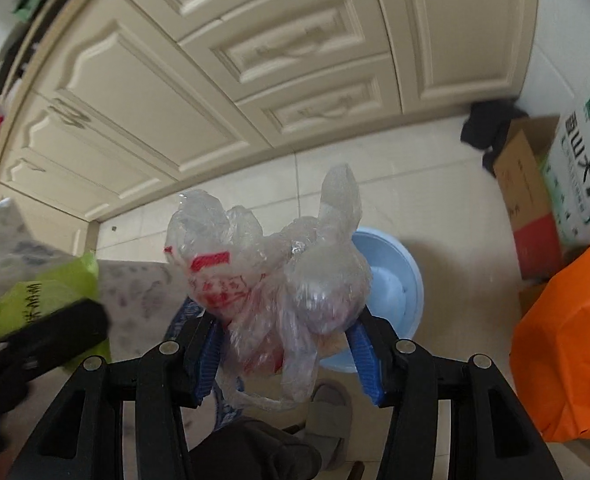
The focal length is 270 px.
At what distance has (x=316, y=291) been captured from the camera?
90mm

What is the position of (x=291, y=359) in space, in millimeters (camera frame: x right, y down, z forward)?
(-1, 45, 96)

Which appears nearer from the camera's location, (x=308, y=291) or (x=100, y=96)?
(x=308, y=291)

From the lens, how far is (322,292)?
89mm

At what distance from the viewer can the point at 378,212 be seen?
2.361ft

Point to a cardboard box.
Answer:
[526,196]

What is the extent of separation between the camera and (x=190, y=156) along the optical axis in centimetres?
81.5

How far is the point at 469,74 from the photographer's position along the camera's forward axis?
492 millimetres

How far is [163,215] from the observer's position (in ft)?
3.474

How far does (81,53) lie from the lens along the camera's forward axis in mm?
343

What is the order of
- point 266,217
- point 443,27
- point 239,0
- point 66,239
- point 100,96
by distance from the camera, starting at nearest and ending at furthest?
1. point 239,0
2. point 443,27
3. point 100,96
4. point 266,217
5. point 66,239

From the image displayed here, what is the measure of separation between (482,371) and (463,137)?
2.690 feet

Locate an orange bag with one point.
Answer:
[584, 341]

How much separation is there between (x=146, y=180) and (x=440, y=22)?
106.6cm

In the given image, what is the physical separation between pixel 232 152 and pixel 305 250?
2.600 feet

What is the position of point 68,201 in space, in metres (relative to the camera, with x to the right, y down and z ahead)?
(-1.106, -0.172, 0.975)

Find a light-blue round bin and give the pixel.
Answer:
(395, 279)

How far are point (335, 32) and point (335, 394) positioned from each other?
82.6cm

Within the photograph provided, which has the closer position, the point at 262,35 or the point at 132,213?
the point at 262,35

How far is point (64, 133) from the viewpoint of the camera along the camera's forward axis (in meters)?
0.566

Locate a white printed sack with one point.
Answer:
[588,182]

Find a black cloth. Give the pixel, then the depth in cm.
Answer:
(487, 125), 58.1 cm
